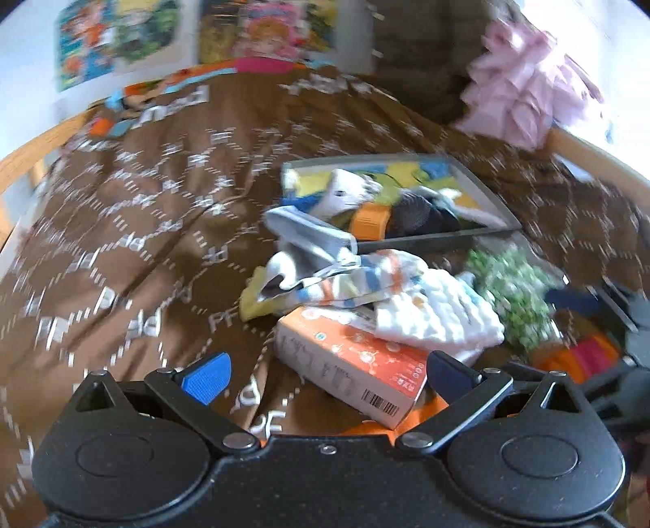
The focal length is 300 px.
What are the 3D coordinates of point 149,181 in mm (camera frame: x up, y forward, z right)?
(162, 417, -294)

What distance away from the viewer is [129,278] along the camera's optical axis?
0.854 ft

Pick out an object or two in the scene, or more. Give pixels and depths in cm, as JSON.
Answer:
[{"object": "brown quilt", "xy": [122, 244], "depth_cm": 29.0}]

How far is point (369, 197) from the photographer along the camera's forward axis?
1.373 feet

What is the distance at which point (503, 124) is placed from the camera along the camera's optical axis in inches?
20.22

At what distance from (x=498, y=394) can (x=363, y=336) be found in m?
0.176

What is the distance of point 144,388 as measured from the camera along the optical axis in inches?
3.06

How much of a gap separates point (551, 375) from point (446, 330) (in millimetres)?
162

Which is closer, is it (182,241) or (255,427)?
(255,427)

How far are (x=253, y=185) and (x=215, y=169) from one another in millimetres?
76

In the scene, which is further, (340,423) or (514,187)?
(514,187)

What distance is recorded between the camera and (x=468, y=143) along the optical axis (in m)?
0.549

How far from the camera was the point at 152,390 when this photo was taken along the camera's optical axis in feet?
0.241

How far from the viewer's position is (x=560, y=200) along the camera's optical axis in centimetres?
39.9

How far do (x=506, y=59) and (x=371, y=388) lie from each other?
0.765 m

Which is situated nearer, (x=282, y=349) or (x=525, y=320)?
(x=282, y=349)

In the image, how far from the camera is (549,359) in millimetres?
262

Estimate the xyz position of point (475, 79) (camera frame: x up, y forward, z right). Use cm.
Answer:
(49.8, 56.7, 36.3)
